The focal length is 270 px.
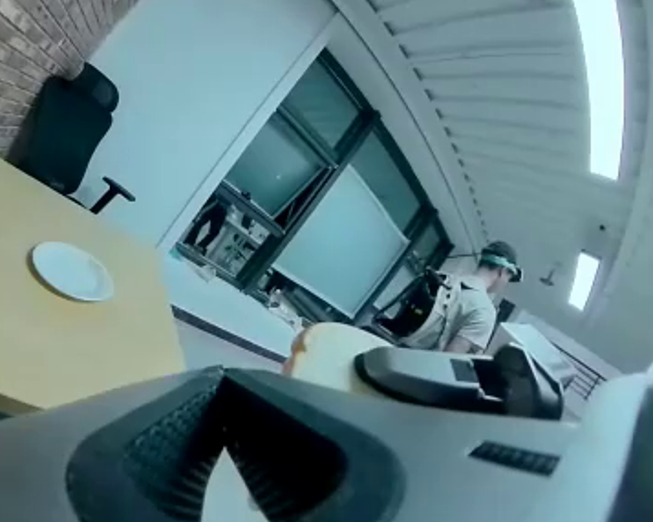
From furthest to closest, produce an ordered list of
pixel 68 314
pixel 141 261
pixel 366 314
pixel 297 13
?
pixel 366 314 → pixel 297 13 → pixel 141 261 → pixel 68 314

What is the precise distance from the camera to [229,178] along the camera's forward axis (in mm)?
2197

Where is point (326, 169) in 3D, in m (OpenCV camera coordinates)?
(0.029, -0.874, 2.648)

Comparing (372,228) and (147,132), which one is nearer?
(147,132)

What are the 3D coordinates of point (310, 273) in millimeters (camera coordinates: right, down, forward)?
(-172, 140, 3063)

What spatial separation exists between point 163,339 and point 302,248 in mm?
2456

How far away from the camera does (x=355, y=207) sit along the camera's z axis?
305.8cm

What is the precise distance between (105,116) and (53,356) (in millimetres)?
1562

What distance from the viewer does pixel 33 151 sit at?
698 mm

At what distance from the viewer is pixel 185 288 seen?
1.97m

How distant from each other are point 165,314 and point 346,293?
313.4cm

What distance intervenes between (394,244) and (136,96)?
3260 mm

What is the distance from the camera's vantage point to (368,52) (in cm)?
201.7

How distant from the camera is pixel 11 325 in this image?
179 mm

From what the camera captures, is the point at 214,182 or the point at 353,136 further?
the point at 353,136

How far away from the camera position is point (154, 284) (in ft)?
1.78

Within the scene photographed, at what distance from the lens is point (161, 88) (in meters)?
1.28

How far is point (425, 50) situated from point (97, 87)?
2.45 m

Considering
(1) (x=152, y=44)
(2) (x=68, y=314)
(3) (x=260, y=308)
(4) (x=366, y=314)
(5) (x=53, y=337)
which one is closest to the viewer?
(5) (x=53, y=337)

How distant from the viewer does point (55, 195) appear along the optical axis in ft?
1.51

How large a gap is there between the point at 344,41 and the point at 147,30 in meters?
1.59

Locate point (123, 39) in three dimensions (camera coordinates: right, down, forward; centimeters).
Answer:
(-108.9, -133.9, 101.6)

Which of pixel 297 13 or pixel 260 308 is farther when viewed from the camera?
pixel 260 308
